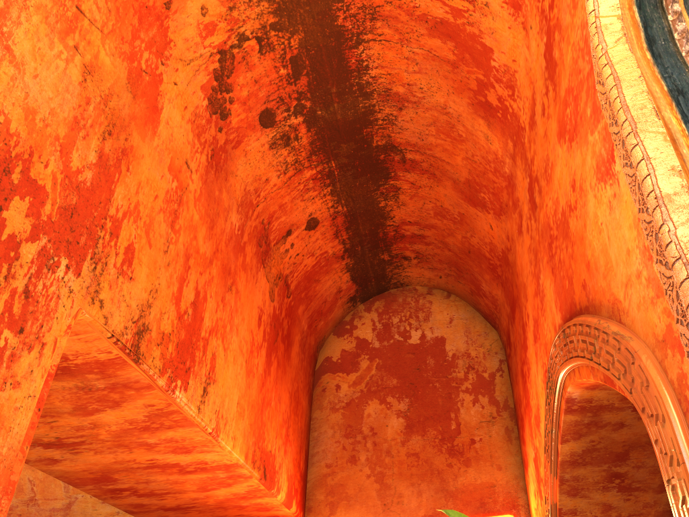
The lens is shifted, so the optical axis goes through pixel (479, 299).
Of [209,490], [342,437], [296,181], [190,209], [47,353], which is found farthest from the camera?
[342,437]

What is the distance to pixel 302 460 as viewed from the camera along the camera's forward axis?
530 centimetres

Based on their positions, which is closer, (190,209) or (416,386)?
(190,209)

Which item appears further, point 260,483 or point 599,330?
point 260,483

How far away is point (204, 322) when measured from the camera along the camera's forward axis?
335cm

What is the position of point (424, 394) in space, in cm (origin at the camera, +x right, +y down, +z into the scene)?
(-59, 98, 592)

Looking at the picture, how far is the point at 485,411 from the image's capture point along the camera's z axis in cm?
582

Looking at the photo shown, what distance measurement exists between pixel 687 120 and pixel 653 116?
0.10 m

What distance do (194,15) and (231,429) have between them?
2458 mm

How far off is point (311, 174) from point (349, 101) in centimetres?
69

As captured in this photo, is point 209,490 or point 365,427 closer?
point 209,490

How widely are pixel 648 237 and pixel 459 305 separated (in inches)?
190

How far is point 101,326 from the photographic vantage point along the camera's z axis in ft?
7.69

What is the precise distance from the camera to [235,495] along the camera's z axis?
14.2ft

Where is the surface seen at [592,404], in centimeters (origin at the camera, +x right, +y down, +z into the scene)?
(66, 62, 338)

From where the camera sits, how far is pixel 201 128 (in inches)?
137

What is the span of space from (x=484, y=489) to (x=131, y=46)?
4370 millimetres

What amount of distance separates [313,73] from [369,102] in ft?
1.71

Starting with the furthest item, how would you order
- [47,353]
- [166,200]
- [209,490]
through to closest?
[209,490]
[166,200]
[47,353]

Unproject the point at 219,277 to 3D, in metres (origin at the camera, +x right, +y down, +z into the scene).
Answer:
(-1.67, -0.14, 3.64)

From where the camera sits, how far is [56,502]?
529 centimetres

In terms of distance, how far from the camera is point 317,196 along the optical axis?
4.96 metres

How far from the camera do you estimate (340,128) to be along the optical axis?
182 inches
